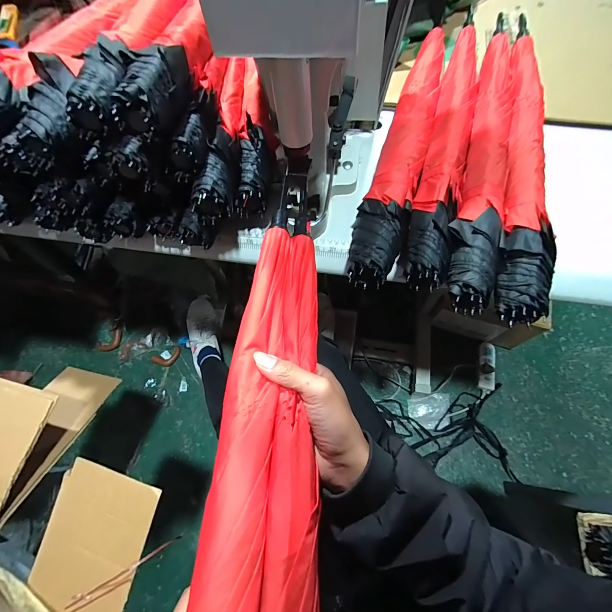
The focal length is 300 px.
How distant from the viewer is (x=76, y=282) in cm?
106.6

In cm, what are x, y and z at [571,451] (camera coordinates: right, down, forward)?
(81.8, 44.9, 92.3)

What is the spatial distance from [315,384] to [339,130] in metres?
0.36

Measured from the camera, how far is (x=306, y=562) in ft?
0.73

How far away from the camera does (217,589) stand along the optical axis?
20.2 cm

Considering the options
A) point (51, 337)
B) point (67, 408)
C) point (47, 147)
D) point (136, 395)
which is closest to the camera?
point (47, 147)

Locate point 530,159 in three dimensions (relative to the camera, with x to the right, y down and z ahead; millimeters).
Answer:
(304, -198, 407)

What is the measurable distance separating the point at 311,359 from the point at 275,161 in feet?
0.99

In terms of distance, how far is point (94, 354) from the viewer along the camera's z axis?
111.6cm

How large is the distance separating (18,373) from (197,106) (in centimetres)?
124.6

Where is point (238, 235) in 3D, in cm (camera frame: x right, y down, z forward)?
(-10.2, -10.8, 45.8)

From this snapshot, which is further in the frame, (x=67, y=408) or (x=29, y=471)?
(x=67, y=408)

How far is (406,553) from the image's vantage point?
25.9 centimetres

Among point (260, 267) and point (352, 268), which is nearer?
point (260, 267)

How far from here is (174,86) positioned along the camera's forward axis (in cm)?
32.0

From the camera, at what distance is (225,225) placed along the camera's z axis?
0.46 m

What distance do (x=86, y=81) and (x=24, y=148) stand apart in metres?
0.12

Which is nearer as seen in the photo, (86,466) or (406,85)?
(86,466)

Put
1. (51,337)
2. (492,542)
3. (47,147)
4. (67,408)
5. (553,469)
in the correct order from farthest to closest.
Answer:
(51,337) > (553,469) > (67,408) > (47,147) > (492,542)

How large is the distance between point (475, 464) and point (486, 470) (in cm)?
3.2

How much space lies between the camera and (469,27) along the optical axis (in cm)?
56.4

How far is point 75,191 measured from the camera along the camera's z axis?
0.38m

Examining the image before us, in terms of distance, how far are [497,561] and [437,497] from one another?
0.299ft
